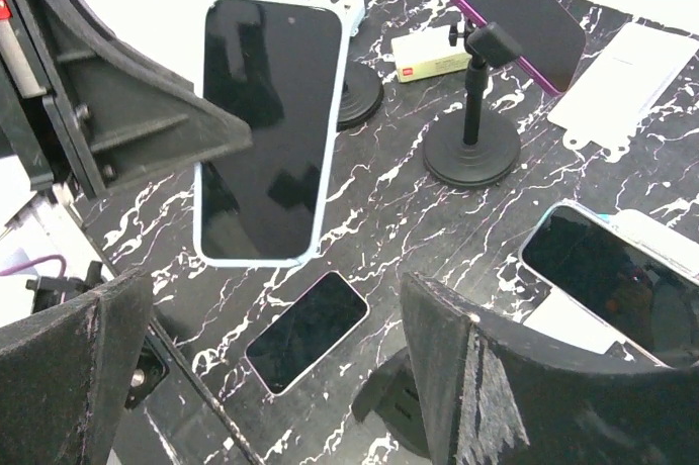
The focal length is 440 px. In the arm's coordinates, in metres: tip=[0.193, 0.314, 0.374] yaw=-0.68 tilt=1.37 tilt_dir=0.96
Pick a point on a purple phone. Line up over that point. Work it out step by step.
Purple phone: pixel (509, 2)
Where the gripper would land: (398, 396)
Offset right in the picture ≈ 0.142 m
Offset up in the picture ≈ 0.249 m
Picture right, in the arm's axes = (cos(yaw), sin(yaw)) = (cos(-0.68), sin(-0.68)) = (0.778, -0.629)
Picture up, in the arm's axes = (-sin(yaw), cos(yaw)) = (0.629, 0.778)
Move = offset right × picture right + offset up × picture up = 0.142 × (0.778, -0.629) + 0.249 × (0.629, 0.778) = (0.267, 0.104) m
Target = tip + move = (0.193, 0.314) + (0.267, 0.104) = (0.460, 0.418) m
Length of the move = √(0.267² + 0.104²) = 0.287 m
Already lined up (within 0.02 m)? 0.287 ≥ 0.02, so no
